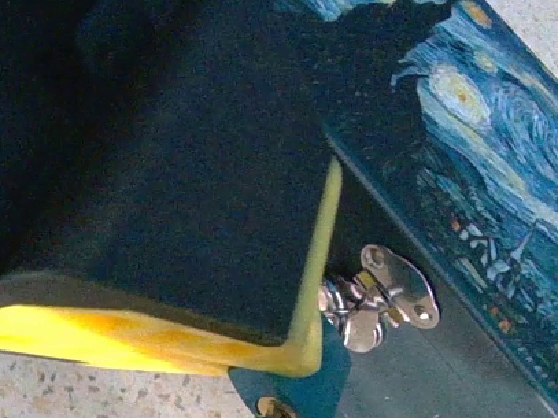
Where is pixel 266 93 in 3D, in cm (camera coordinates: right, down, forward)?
(-0.2, -1.6, 7.6)

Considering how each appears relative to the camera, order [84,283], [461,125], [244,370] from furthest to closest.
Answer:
[461,125] → [244,370] → [84,283]

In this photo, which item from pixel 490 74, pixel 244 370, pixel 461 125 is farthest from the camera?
pixel 490 74

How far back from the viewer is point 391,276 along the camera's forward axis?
4.94 inches

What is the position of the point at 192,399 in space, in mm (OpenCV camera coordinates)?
(-28, 61, 166)

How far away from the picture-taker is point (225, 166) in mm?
65

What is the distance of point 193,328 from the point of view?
61 mm

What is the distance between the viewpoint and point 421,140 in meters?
0.144

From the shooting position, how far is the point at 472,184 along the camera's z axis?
144mm

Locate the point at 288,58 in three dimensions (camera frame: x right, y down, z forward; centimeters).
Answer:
(0.1, -2.3, 8.3)

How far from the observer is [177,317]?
56mm

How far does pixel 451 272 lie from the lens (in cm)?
12.3

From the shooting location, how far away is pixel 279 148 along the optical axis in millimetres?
76

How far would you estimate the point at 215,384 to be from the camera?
172mm

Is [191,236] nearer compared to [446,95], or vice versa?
[191,236]

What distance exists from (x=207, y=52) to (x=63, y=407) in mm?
124

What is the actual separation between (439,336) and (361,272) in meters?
0.024

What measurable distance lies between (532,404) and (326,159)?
3.10 inches

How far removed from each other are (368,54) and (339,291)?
0.068 metres

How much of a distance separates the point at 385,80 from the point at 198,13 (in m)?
0.089

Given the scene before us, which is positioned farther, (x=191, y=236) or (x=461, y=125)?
(x=461, y=125)

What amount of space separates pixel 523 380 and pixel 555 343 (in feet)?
0.052

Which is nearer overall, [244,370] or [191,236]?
[191,236]
